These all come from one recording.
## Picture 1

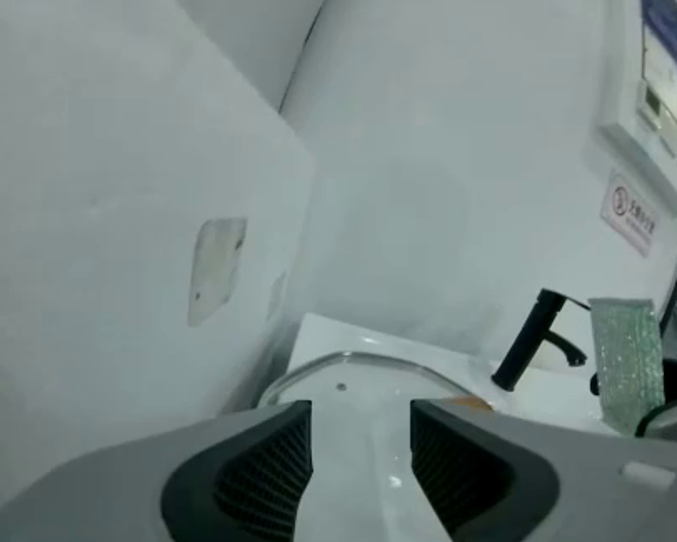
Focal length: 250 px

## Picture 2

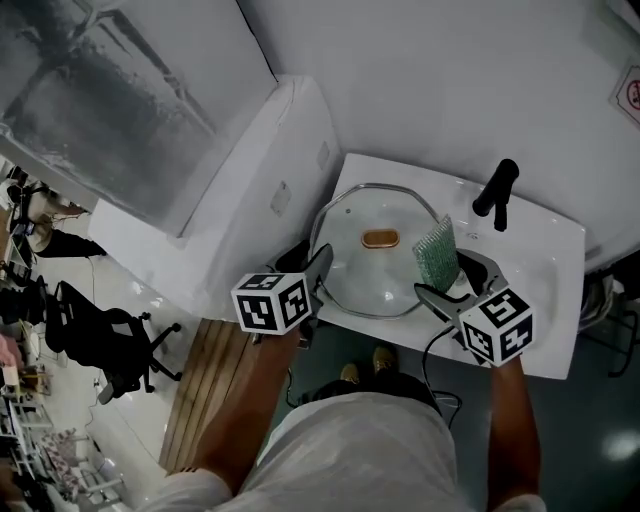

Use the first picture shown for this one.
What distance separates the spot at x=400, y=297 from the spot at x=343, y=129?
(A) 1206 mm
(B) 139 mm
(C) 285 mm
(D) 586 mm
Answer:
(C) 285 mm
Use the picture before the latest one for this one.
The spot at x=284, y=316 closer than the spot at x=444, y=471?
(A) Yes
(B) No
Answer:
(B) No
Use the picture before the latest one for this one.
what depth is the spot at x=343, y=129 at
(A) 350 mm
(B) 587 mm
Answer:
(A) 350 mm
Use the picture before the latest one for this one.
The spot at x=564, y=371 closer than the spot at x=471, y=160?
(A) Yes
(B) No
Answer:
(B) No
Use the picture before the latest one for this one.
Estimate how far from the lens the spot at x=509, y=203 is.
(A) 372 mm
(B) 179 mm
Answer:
(A) 372 mm
